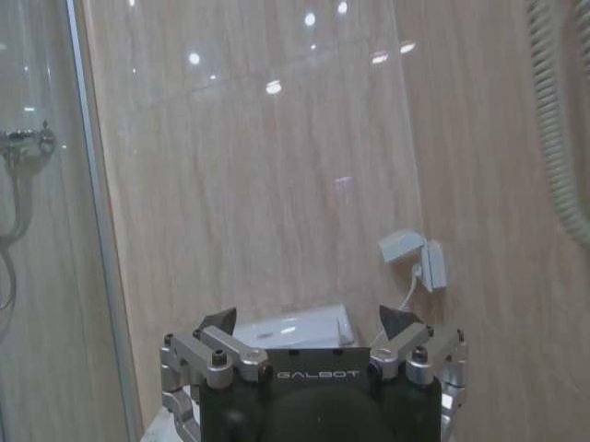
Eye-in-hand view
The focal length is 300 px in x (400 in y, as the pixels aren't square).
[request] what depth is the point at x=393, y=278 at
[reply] 87.5cm
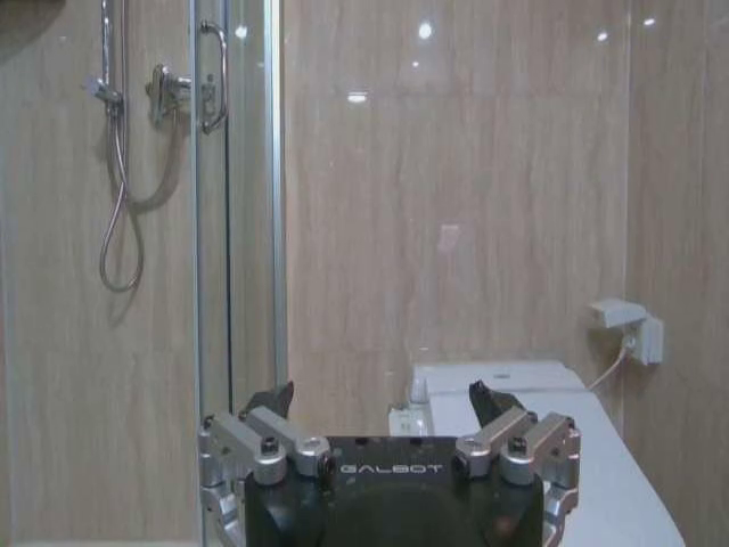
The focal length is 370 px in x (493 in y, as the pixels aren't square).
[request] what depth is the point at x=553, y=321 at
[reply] 110.4cm
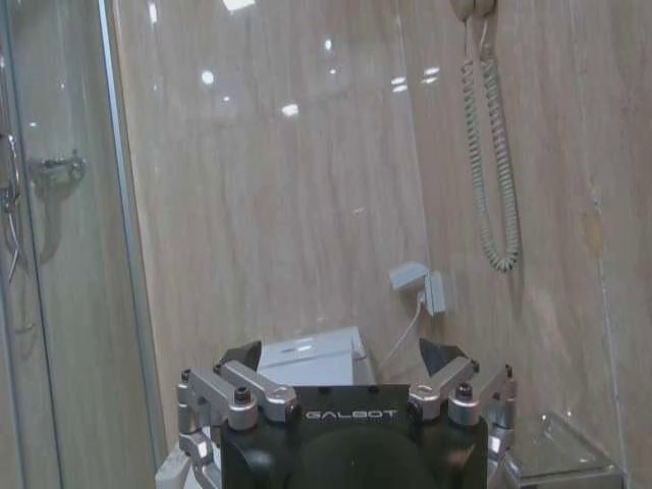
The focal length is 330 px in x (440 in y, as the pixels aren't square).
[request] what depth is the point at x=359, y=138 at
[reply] 101.5cm
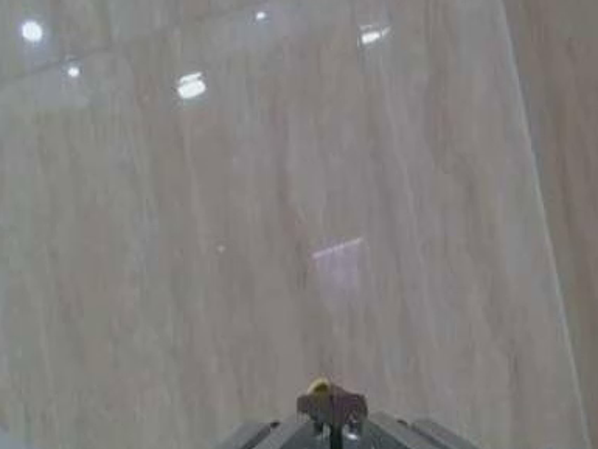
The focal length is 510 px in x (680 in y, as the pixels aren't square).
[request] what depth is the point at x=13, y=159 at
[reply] 62.5cm
